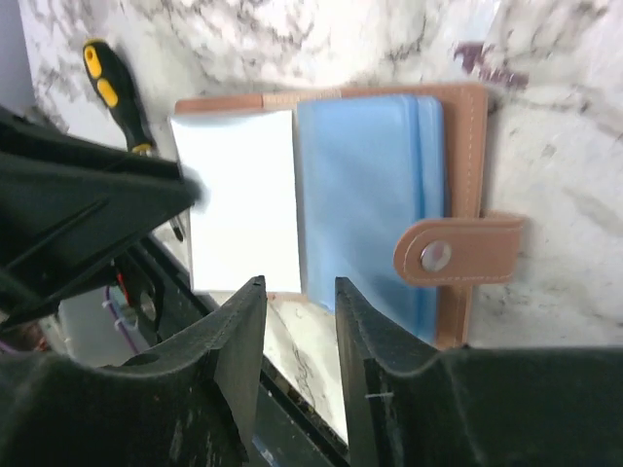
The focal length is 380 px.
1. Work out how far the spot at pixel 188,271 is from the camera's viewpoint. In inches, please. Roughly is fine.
roughly 12in
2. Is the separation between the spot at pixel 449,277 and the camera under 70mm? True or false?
false
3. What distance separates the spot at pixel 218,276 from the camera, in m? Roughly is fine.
roughly 0.20m
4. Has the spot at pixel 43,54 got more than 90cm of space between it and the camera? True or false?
false
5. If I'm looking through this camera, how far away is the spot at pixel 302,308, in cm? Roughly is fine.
roughly 22cm
